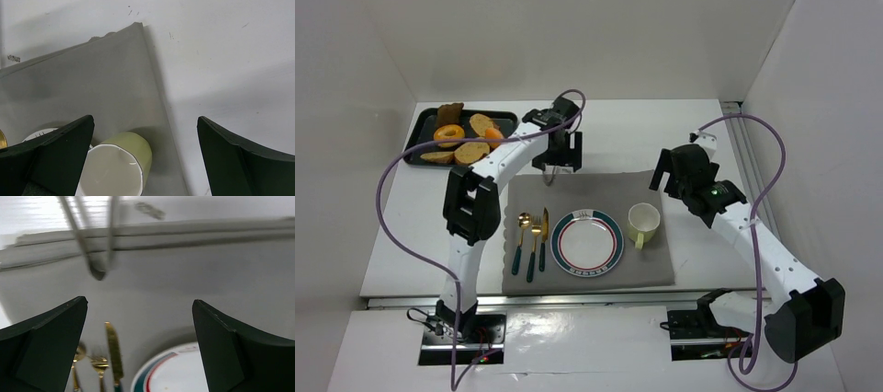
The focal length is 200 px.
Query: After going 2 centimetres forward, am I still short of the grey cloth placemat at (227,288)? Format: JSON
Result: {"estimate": true}
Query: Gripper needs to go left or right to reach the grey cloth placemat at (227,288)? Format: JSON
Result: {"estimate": "right"}
